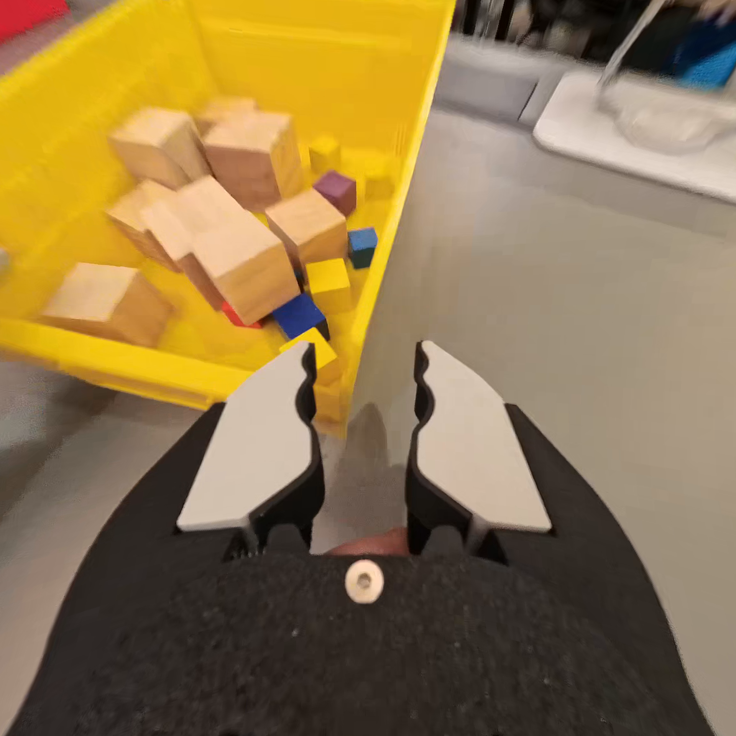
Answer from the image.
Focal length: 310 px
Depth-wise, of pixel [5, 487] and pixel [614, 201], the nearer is pixel [5, 487].
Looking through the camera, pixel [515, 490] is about 0.068 meters away.
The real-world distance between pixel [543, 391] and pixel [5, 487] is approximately 0.312 meters.
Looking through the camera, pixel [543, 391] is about 0.192 meters away.
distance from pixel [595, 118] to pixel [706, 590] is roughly 0.411 meters
